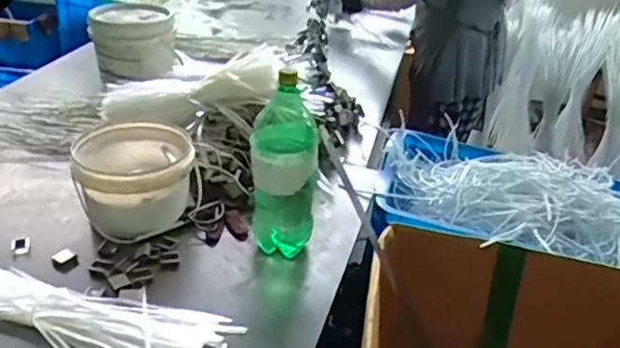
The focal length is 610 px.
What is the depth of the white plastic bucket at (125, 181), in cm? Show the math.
Opposite edges: (70, 168), (192, 168)
Physical size ≈ 22.5 cm
Size in the image = 192 − 70 = 122 px
Depth = focal length × physical size ÷ size in the image = 610 × 22.5 ÷ 122 = 112.5 cm
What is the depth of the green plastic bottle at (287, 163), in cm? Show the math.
Opposite edges: (285, 67), (285, 257)
Physical size ≈ 31.4 cm
Size in the image = 257 − 67 = 190 px
Depth = focal length × physical size ÷ size in the image = 610 × 31.4 ÷ 190 = 100.8 cm
